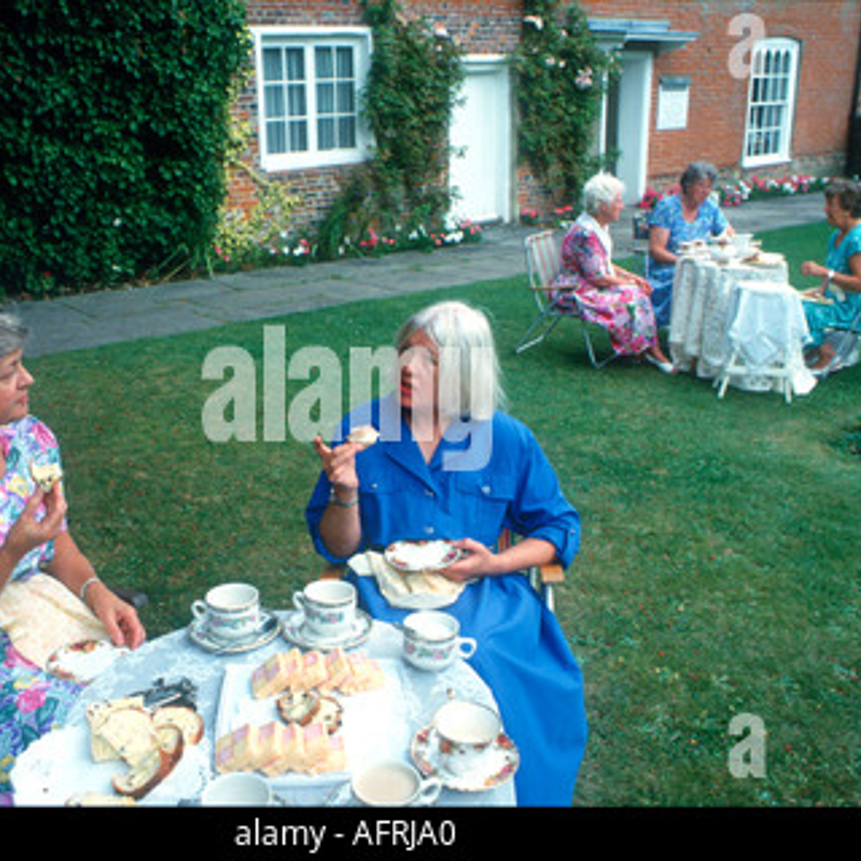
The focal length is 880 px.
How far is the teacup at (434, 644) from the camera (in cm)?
191.3
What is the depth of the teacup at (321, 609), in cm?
200.4
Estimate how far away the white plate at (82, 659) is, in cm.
213.3
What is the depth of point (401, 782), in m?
1.562
